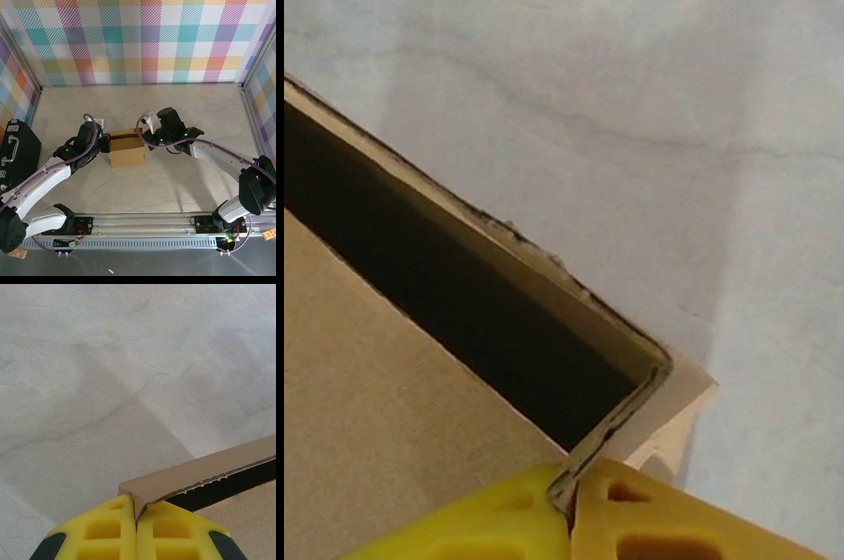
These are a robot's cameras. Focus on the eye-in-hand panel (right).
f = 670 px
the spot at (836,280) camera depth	264 millimetres
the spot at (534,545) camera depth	70 millimetres
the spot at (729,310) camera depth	269 millimetres
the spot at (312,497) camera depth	112 millimetres
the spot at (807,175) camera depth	282 millimetres
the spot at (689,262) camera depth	279 millimetres
